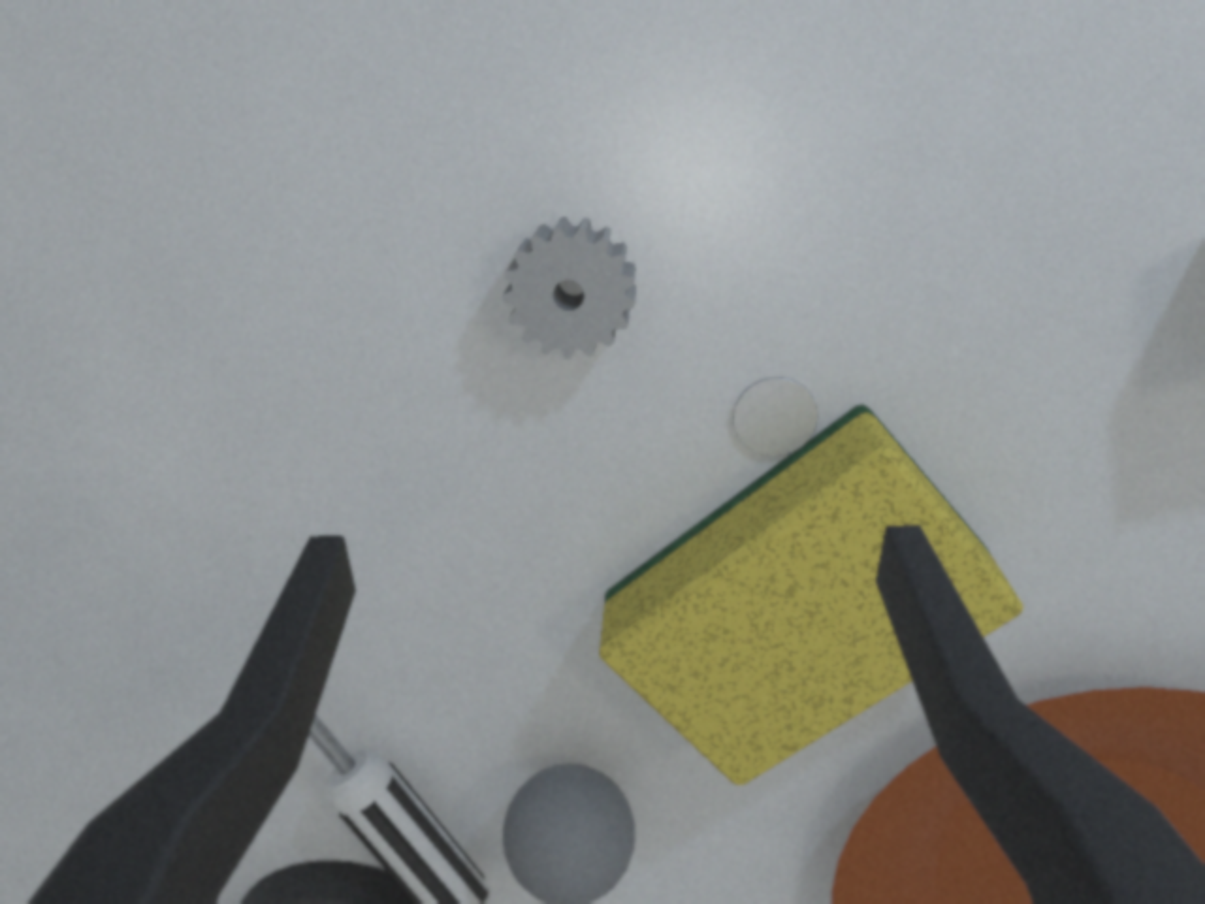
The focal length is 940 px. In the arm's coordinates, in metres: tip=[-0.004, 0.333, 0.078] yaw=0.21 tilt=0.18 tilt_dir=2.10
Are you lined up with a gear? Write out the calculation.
Gear: at (562, 307)
Where the gripper would land: (637, 302)
Offset right in the image ≈ -0.019 m
Offset up in the image ≈ 0.003 m
Image right, in the arm's axes = (cos(yaw), sin(yaw)) = (cos(0.21), sin(0.21)) = (0.978, 0.208)
Image up, in the arm's axes = (-sin(yaw), cos(yaw)) = (-0.208, 0.978)
Move = offset right * image right + offset up * image up = -0.019 * (0.978, 0.208) + 0.003 * (-0.208, 0.978) = (-0.019, -0.001) m
New position = tip + move = (-0.004, 0.333) + (-0.019, -0.001) = (-0.023, 0.332) m
Length of the move = sqrt((-0.019)^2 + (-0.001)^2) = 0.019 m
Lined up (within 0.02 m)? 0.019 < 0.02, so yes
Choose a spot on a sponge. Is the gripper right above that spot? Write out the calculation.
Sponge: at (789, 599)
Where the gripper would land: (637, 302)
Offset right in the image ≈ 0.041 m
Offset up in the image ≈ -0.072 m
Image right, in the arm's axes = (cos(yaw), sin(yaw)) = (cos(0.21), sin(0.21)) = (0.978, 0.208)
Image up, in the arm's axes = (-sin(yaw), cos(yaw)) = (-0.208, 0.978)
Move = offset right * image right + offset up * image up = 0.041 * (0.978, 0.208) + (-0.072) * (-0.208, 0.978) = (0.055, -0.062) m
New position = tip + move = (-0.004, 0.333) + (0.055, -0.062) = (0.051, 0.271) m
Length of the move = sqrt(0.055^2 + (-0.062)^2) = 0.083 m
Lined up (within 0.02 m)? 0.083 >= 0.02, so no
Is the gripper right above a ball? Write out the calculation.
Ball: at (569, 835)
Where the gripper would land: (637, 302)
Offset right in the image ≈ -0.022 m
Offset up in the image ≈ -0.154 m
Image right, in the arm's axes = (cos(yaw), sin(yaw)) = (cos(0.21), sin(0.21)) = (0.978, 0.208)
Image up, in the arm's axes = (-sin(yaw), cos(yaw)) = (-0.208, 0.978)
Move = offset right * image right + offset up * image up = -0.022 * (0.978, 0.208) + (-0.154) * (-0.208, 0.978) = (0.011, -0.155) m
New position = tip + move = (-0.004, 0.333) + (0.011, -0.155) = (0.007, 0.178) m
Length of the move = sqrt(0.011^2 + (-0.155)^2) = 0.155 m
Lined up (within 0.02 m)? 0.155 >= 0.02, so no
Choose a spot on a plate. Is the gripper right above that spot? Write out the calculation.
Plate: at (955, 850)
Where the gripper would land: (637, 302)
Offset right in the image ≈ 0.107 m
Offset up in the image ≈ -0.189 m
Image right, in the arm's axes = (cos(yaw), sin(yaw)) = (cos(0.21), sin(0.21)) = (0.978, 0.208)
Image up, in the arm's axes = (-sin(yaw), cos(yaw)) = (-0.208, 0.978)
Move = offset right * image right + offset up * image up = 0.107 * (0.978, 0.208) + (-0.189) * (-0.208, 0.978) = (0.144, -0.163) m
New position = tip + move = (-0.004, 0.333) + (0.144, -0.163) = (0.140, 0.170) m
Length of the move = sqrt(0.144^2 + (-0.163)^2) = 0.217 m
Lined up (within 0.02 m)? 0.217 >= 0.02, so no
